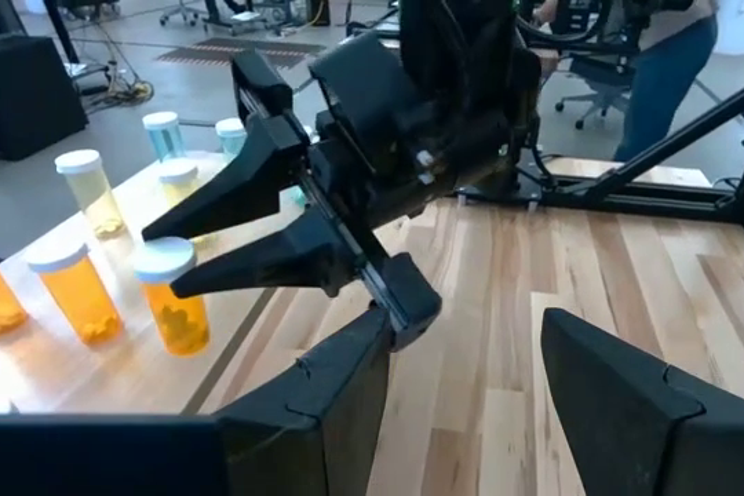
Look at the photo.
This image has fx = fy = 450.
**With pixel rows counted downward from the top edge, which has the smaller row number, the white cap at (77,163) or the yellow medicine bottle at (59,261)?
[1] the white cap
[2] the yellow medicine bottle**
1

**Right or left: which direction should I push the white cap at (77,163) to close its gap with the photo's centre line?
[1] left
[2] right**
2

**If the white cap at (77,163) were dragged vertically to the bottom of the photo, would the bottom-left quarter contain it?
[1] no
[2] yes**
2

**Would pushing the yellow medicine bottle at (59,261) toward the gripper mean moving it rightward in the camera's view?
[1] no
[2] yes**
2

